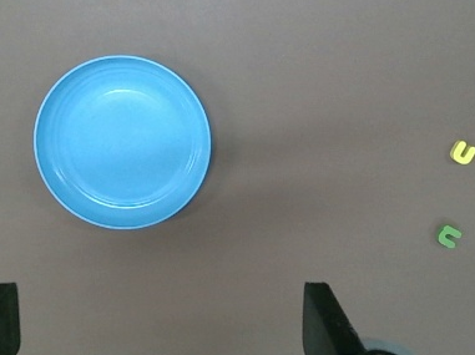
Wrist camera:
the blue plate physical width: 7.7 in
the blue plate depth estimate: 21.8 in
